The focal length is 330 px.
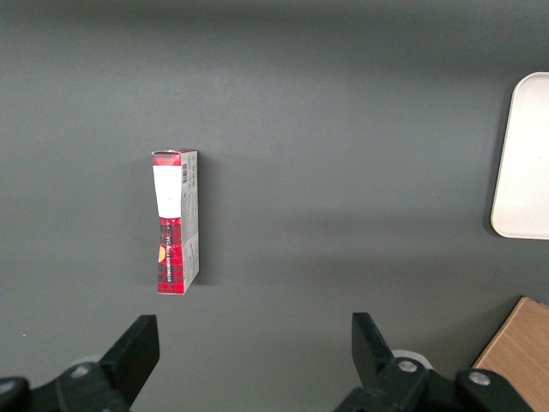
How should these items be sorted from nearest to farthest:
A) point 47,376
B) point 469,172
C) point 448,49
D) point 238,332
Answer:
point 448,49 < point 469,172 < point 238,332 < point 47,376

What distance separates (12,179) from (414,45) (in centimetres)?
66.1

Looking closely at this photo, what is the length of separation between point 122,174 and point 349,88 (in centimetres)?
38.1

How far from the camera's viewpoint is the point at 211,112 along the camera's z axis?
51.3 cm

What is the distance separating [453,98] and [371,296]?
34.5 cm

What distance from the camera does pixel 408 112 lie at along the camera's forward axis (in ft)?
1.686

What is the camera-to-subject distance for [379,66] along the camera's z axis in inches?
19.70

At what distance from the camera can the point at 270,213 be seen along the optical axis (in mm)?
545

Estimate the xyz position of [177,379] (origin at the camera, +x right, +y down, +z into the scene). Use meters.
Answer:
(-0.181, 0.307, 0.601)

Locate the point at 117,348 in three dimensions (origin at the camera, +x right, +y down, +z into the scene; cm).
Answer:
(-5.4, 4.7, 11.3)

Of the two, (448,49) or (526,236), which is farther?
(526,236)

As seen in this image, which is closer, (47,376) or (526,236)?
(526,236)

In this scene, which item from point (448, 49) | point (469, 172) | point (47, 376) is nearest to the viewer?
point (448, 49)

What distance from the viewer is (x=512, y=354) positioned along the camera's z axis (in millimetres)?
544

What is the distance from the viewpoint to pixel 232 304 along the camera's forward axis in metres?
0.573

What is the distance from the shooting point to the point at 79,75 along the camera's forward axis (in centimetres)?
50.0

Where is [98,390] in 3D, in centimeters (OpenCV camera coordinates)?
(-4.7, 4.8, 8.8)

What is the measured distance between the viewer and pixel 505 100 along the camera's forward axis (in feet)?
1.674

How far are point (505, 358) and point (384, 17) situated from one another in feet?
1.888

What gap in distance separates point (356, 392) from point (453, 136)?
0.533m

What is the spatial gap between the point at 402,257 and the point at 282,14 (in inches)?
16.76

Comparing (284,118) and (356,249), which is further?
(356,249)

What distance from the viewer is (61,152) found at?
20.54 inches
